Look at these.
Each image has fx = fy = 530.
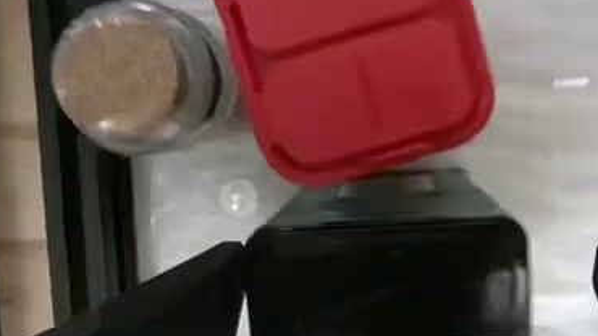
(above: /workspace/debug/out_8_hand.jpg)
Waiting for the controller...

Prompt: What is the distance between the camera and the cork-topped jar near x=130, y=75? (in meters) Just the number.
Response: 0.136

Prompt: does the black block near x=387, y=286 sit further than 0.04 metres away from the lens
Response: yes

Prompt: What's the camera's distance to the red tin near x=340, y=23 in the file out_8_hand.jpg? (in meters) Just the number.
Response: 0.100

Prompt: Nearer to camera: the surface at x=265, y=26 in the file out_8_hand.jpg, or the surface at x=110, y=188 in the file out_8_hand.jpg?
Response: surface at x=265, y=26 in the file out_8_hand.jpg

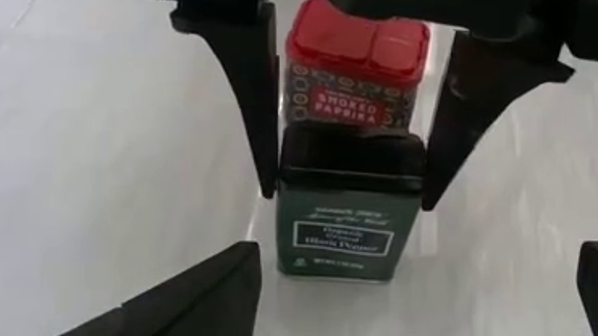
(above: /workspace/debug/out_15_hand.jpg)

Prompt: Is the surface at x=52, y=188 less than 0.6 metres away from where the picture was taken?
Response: yes

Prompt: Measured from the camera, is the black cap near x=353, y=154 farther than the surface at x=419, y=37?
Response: no

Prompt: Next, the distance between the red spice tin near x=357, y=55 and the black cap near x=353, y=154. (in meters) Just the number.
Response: 0.058

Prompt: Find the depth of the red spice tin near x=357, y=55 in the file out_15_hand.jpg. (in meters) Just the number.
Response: 0.235

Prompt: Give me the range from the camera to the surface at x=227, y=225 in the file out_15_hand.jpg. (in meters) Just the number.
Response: 0.276

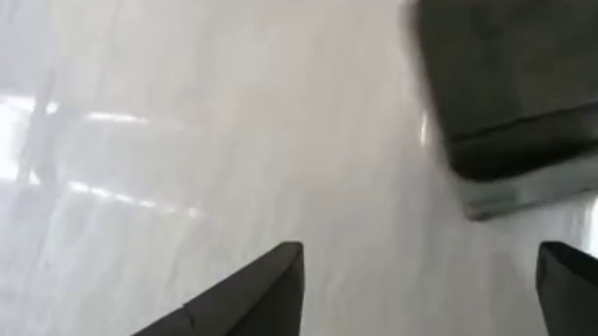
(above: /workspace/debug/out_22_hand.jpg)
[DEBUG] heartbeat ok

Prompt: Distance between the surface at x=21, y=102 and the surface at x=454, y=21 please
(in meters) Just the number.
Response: 0.175

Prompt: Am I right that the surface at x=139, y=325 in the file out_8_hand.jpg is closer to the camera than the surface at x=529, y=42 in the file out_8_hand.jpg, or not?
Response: yes

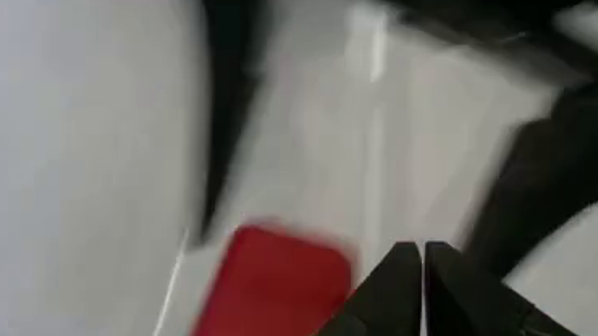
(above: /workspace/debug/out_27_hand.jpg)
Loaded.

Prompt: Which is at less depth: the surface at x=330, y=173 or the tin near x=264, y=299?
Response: tin near x=264, y=299

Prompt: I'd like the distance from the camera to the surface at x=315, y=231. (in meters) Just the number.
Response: 0.284

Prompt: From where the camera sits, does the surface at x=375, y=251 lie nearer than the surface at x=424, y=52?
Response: yes

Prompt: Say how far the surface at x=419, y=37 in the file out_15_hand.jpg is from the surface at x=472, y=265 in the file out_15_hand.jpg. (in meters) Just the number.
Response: 0.120

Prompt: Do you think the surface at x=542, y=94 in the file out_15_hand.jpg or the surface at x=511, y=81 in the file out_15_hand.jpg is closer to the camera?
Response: surface at x=511, y=81 in the file out_15_hand.jpg

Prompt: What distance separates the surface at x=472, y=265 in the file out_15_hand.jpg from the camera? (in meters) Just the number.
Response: 0.264

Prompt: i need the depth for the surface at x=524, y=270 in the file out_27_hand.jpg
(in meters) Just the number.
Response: 0.283

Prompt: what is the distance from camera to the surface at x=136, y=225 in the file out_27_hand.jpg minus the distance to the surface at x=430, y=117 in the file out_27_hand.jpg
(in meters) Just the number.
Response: -0.069

